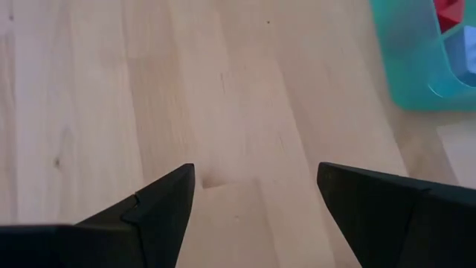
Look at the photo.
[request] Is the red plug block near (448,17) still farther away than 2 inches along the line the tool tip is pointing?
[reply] yes
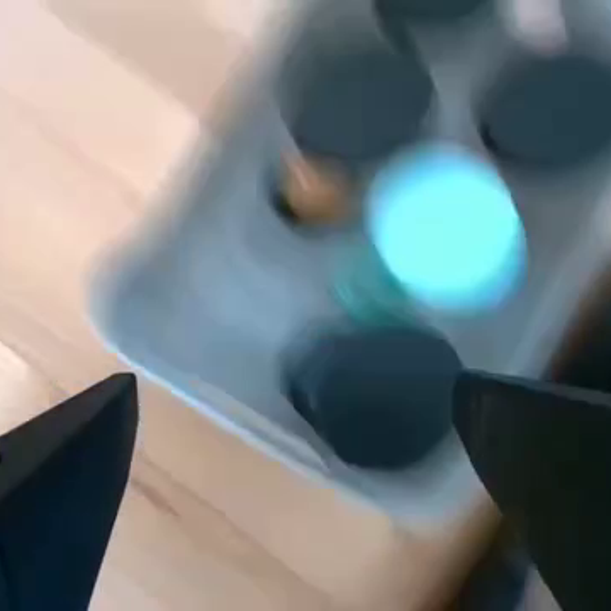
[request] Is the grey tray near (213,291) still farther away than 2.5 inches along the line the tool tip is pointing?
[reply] yes
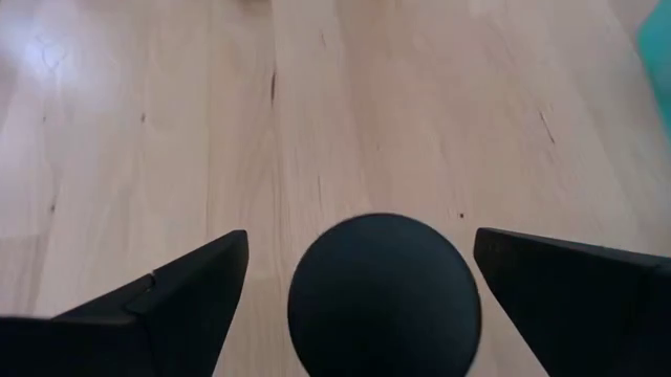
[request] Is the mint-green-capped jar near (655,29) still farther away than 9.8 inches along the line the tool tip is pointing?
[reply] no
